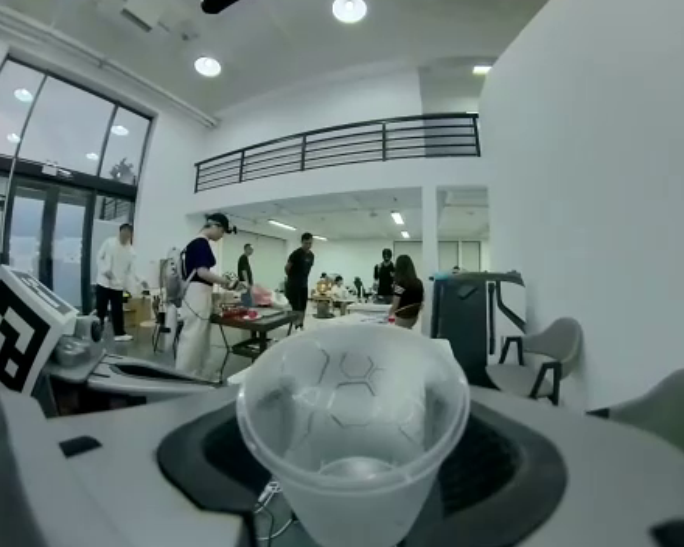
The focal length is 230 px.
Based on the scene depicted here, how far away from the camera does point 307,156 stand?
4161 millimetres

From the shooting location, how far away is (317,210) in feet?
17.016

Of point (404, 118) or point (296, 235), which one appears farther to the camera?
point (296, 235)

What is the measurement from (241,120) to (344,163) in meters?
3.309

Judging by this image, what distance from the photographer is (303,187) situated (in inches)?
158.69

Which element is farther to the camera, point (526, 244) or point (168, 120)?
point (168, 120)

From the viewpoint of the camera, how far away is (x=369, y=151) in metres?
3.707

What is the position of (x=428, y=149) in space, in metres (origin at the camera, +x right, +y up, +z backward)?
(1.376, 1.996, -3.373)

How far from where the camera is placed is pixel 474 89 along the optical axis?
363.3cm

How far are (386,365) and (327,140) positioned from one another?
15.228ft

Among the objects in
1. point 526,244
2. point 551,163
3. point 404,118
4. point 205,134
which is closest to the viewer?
point 551,163

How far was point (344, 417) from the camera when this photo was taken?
0.345 ft

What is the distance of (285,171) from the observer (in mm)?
4355

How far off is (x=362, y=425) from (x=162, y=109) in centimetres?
689.4

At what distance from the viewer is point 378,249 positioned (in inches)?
262.34

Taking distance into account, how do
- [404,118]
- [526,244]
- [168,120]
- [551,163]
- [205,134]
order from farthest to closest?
[205,134] > [168,120] > [404,118] > [526,244] > [551,163]

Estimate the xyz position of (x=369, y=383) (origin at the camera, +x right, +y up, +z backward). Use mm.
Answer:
(12, -52, -104)

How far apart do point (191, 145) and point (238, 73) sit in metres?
2.166

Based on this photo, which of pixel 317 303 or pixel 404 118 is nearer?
pixel 404 118

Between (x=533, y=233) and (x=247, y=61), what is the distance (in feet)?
18.866

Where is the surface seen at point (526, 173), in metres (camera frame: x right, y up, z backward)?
(1.637, 0.897, -1.655)

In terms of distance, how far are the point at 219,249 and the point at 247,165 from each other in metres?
2.448

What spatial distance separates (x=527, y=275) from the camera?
171.0 centimetres
